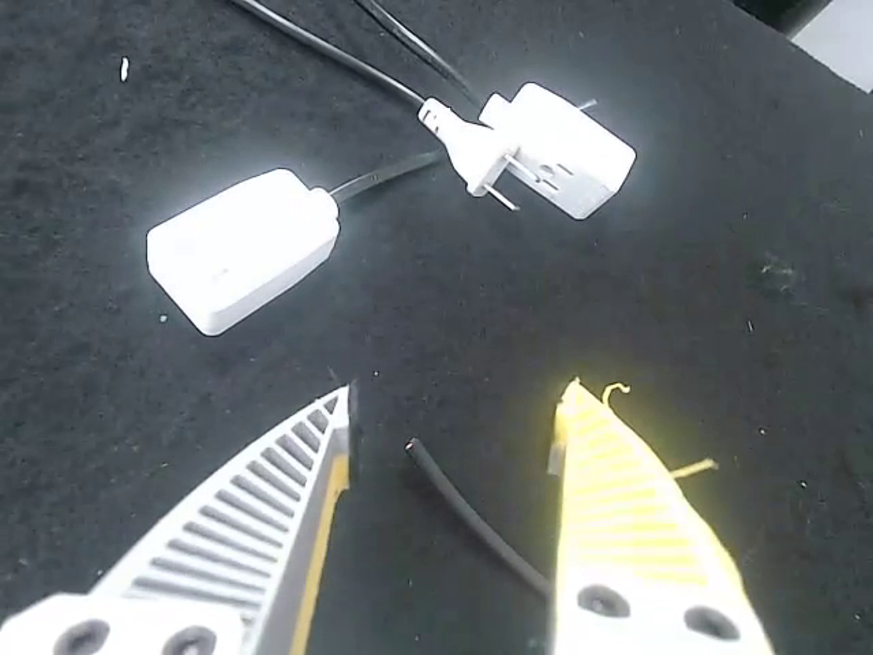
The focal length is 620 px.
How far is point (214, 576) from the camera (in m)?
0.077
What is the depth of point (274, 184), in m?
0.184
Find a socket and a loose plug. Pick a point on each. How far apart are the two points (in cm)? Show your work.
Socket: pixel (244, 250), depth ≈ 17.3 cm
Loose plug: pixel (465, 145), depth ≈ 21.9 cm
Gap in the image plane ≈ 7.7 cm
Depth gap = 21.9 - 17.3 = 4.6 cm
Total distance = √(gap in the image plane² + depth gap²) = √(7.7² + 4.6²) = 9.0 cm
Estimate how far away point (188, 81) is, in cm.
21.2
